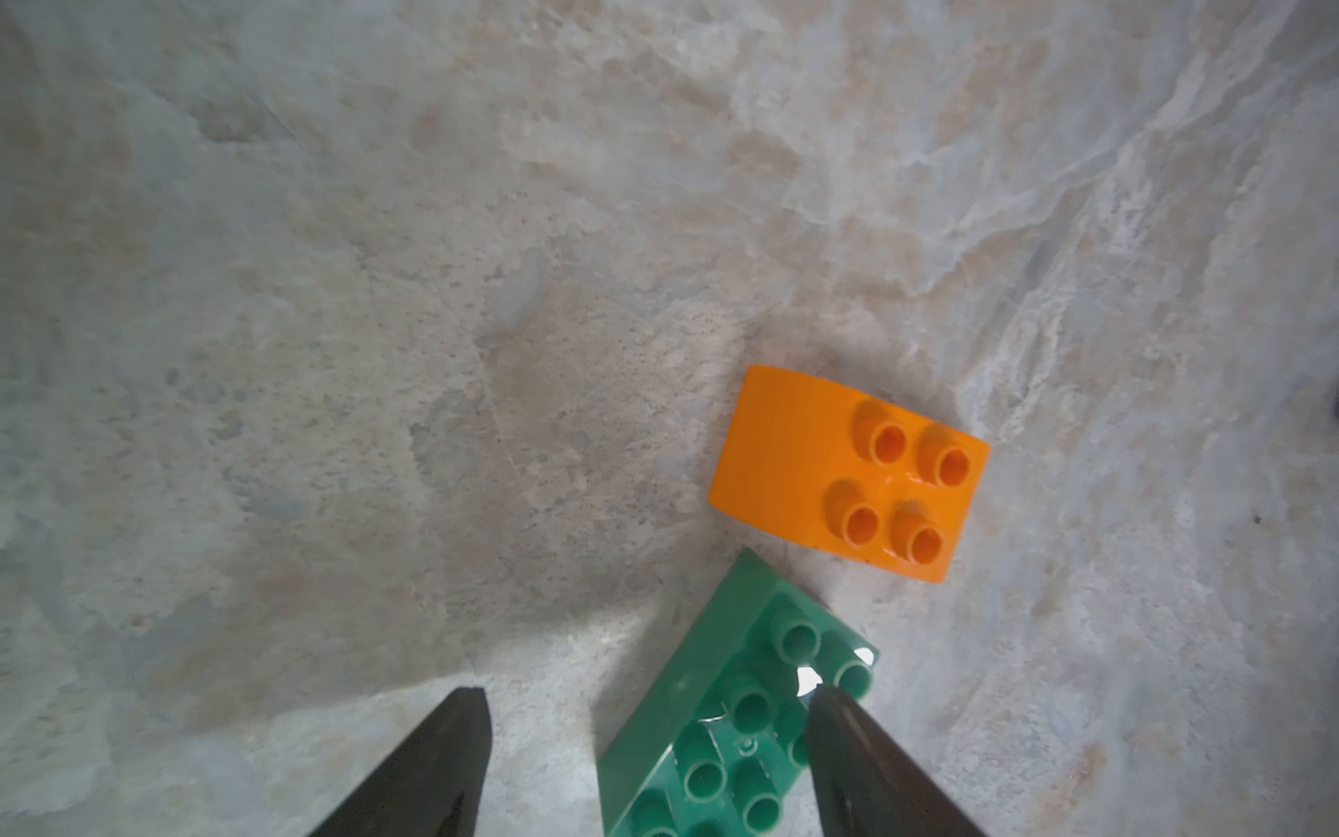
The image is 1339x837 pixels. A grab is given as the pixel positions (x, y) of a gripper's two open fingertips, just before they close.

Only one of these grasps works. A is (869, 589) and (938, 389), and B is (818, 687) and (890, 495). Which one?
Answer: A

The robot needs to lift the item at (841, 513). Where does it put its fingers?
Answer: [[815, 631], [894, 308]]

